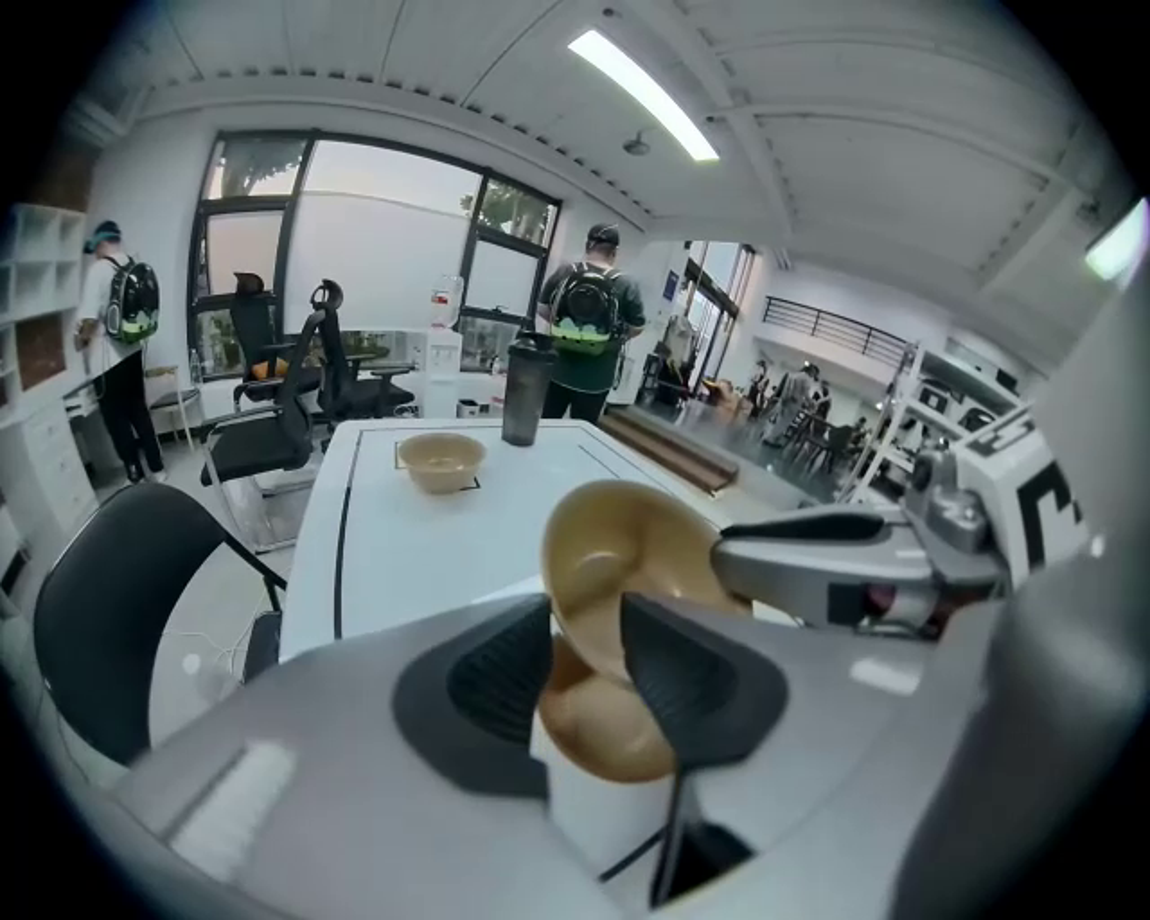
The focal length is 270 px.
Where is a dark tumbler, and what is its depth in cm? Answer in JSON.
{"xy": [529, 356], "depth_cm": 43.8}
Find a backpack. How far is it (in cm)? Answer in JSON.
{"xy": [584, 308], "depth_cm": 124.3}
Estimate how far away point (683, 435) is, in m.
3.008
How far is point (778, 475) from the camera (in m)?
2.624
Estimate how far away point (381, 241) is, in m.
1.706
